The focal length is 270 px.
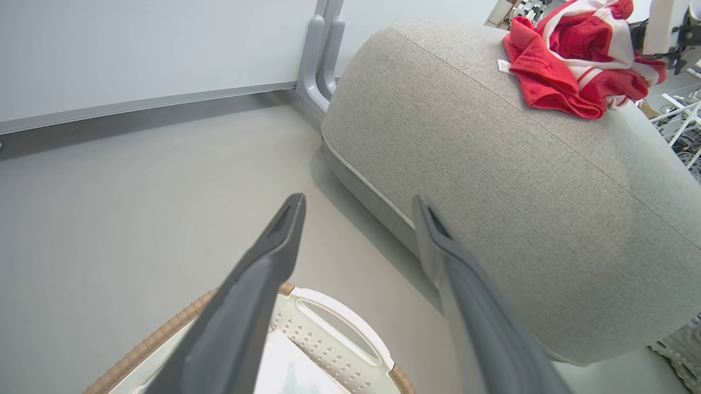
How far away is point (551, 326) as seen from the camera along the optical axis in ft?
1.12

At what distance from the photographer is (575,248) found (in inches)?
11.65

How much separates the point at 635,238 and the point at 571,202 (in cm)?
7.2

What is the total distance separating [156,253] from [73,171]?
0.20 meters

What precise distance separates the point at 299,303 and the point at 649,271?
1.206ft

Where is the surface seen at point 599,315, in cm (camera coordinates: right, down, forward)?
(29.0, 15.1, 30.3)

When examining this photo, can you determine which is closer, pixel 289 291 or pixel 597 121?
pixel 289 291

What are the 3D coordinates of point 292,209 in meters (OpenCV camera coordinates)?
(-0.021, 0.008, 0.095)

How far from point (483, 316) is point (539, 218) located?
0.31 m

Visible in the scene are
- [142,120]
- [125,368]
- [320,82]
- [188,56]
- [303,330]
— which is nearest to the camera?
[125,368]

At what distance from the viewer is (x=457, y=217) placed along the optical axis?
1.202 feet

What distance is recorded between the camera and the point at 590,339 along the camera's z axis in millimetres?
320

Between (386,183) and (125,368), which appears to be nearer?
(125,368)

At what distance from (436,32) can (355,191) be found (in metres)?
0.28

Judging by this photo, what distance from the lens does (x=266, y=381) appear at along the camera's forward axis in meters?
0.27

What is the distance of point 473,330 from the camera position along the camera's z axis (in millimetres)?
61

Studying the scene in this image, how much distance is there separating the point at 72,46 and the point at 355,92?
38.8cm

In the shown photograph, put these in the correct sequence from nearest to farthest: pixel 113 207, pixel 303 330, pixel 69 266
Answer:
pixel 303 330 → pixel 69 266 → pixel 113 207

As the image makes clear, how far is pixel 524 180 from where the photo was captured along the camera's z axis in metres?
0.31

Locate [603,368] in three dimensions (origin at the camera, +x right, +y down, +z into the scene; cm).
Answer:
(51.0, 36.8, 51.3)

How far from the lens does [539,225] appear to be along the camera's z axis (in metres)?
0.31

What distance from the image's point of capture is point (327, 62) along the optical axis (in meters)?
0.68

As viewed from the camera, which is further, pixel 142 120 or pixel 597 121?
pixel 142 120
